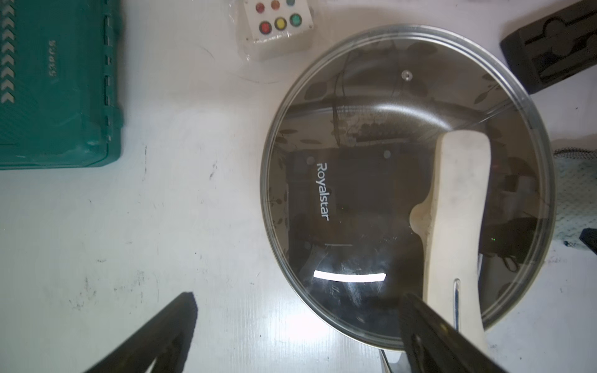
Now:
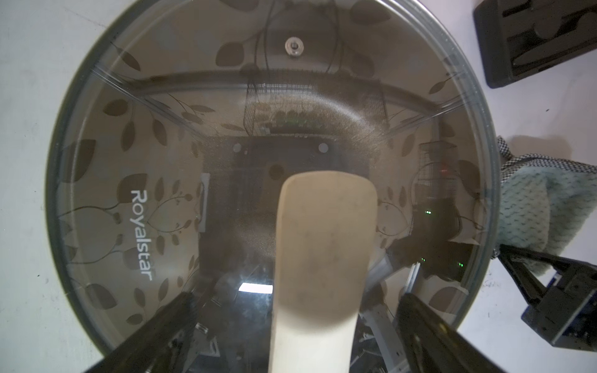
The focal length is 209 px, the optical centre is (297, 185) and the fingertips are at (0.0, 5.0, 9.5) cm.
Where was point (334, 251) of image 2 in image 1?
[471, 171]
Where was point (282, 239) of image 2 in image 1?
[442, 167]
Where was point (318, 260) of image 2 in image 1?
[463, 176]
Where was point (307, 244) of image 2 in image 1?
[456, 167]
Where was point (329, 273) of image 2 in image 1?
[469, 184]
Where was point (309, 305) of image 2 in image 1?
[457, 205]
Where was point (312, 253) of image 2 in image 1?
[459, 172]
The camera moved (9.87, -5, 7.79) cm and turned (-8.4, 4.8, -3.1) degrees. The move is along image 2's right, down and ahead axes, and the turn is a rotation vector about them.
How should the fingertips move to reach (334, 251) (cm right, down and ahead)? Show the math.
In image 1: (471, 171)
Lens distortion: small
Corrected for the turn = (471, 171) rotated by (8.4, -4.8, 3.1) degrees = (447, 150)
Disparity in x = 447 - 334 = 113 px
Pixels from centre = 447 - 297 = 150 px
Depth = (focal length · move right - pixels from centre · move ahead) / disparity = (209 · 9.87 - 150 · 7.79) / 113 = (2062.83 - 1168.5) / 113 = 894.33 / 113 = 7.9 cm
Right of the camera = (x - centre x) · depth / focal length = (334 - 297) · 7.9 / 209 = 1.4 cm
Down from the camera = (y - centre y) · depth / focal length = (251 - 185) · 7.9 / 209 = 2.5 cm
Offset = (right, down, depth) - fingertips = (1.4, 2.5, 7.9) - (0.0, 5.0, 9.5) = (1.4, -2.5, -1.6) cm
Is that point where the fingertips would close? no
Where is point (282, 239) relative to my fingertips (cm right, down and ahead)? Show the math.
In image 1: (442, 167)
Lens distortion: small
Corrected for the turn = (442, 167) rotated by (8.4, -4.8, 3.1) degrees = (422, 145)
Disparity in x = 422 - 282 = 140 px
Pixels from centre = 422 - 297 = 125 px
Depth = (focal length · move right - pixels from centre · move ahead) / disparity = (209 · 9.87 - 125 · 7.79) / 140 = (2062.83 - 973.75) / 140 = 1089.08 / 140 = 7.8 cm
Right of the camera = (x - centre x) · depth / focal length = (282 - 297) · 7.8 / 209 = -0.6 cm
Down from the camera = (y - centre y) · depth / focal length = (239 - 185) · 7.8 / 209 = 2.0 cm
Offset = (right, down, depth) - fingertips = (-0.6, 2.0, 7.8) - (0.0, 5.0, 9.5) = (-0.6, -3.0, -1.7) cm
Is that point where the fingertips would close? no
